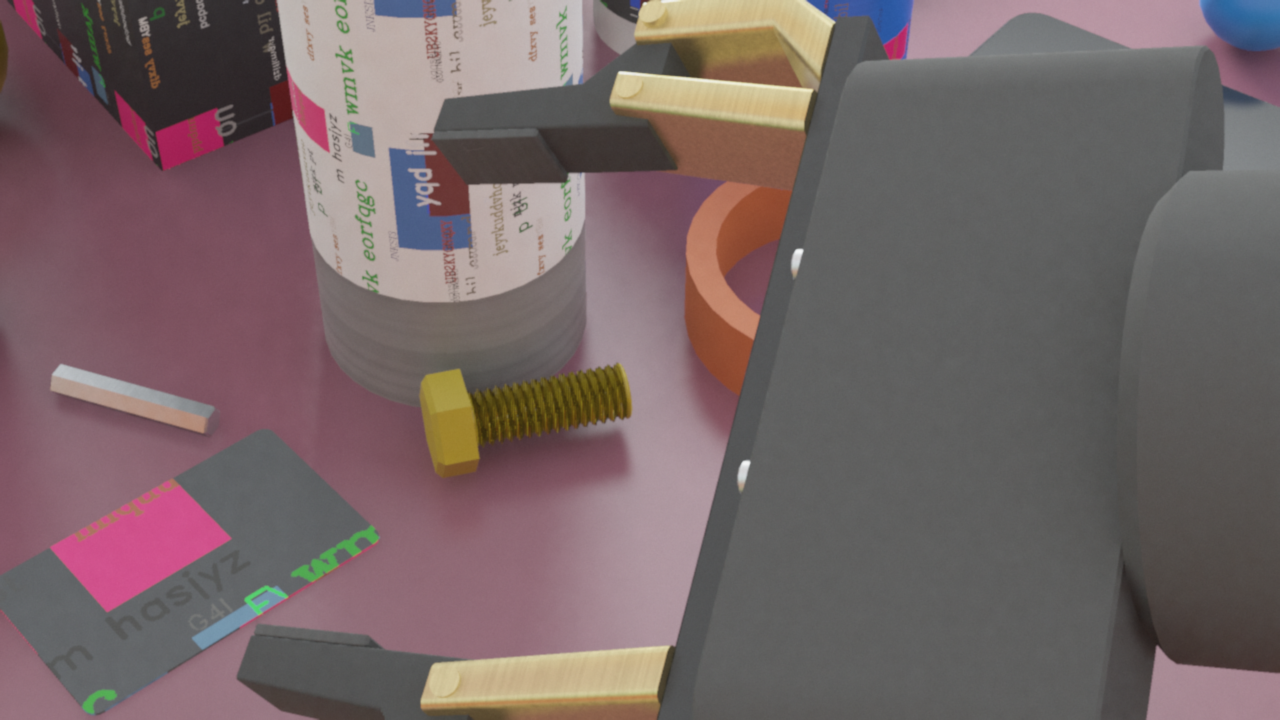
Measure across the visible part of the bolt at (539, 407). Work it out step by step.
Real span ~ 5.6 cm
Edges: (425, 428), (629, 391)
Apparent span = sqrt((629 - 425)**2 + (428 - 391)**2) = 207 px
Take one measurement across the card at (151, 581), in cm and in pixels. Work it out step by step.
Real span ~ 8.5 cm
Edges: (36, 653), (320, 478)
Apparent span = sqrt((320 - 36)**2 + (653 - 478)**2) = 334 px
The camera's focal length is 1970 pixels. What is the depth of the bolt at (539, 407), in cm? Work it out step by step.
Depth = focal length * real span / apparent span = 1970 * 5.6 / 207 = 53.3 cm
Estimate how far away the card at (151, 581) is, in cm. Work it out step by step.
Depth = focal length * real span / apparent span = 1970 * 8.5 / 334 = 50.1 cm
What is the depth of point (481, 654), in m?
0.485
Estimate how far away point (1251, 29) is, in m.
0.652
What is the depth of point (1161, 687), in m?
0.479
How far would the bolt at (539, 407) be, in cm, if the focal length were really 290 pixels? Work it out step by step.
Depth = focal length * real span / apparent span = 290 * 5.6 / 207 = 7.8 cm
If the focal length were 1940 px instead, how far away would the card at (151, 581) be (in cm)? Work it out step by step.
Depth = focal length * real span / apparent span = 1940 * 8.5 / 334 = 49.4 cm
